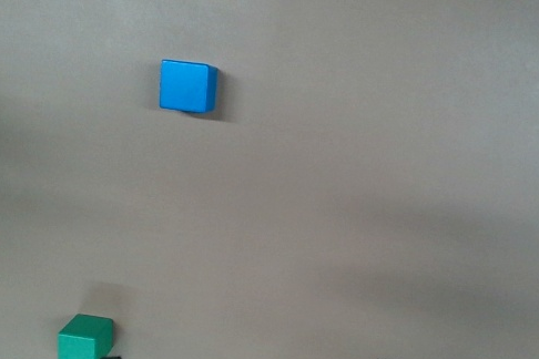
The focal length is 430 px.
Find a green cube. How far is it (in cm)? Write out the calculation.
Pixel: (85, 337)
Edges: (58, 342), (112, 342)
Span in pixels = 112 - 58 = 54 px
Real span ~ 6.6 cm
Depth = focal length * real span / span in pixels = 430 * 6.6 / 54 = 52.6 cm
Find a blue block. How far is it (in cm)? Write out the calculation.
Pixel: (189, 84)
Edges: (161, 84), (215, 89)
Span in pixels = sqrt((215 - 161)**2 + (89 - 84)**2) = 54 px
Real span ~ 5.6 cm
Depth = focal length * real span / span in pixels = 430 * 5.6 / 54 = 44.6 cm
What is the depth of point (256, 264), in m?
0.54
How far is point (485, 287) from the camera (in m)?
0.54
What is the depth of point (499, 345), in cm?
56.2
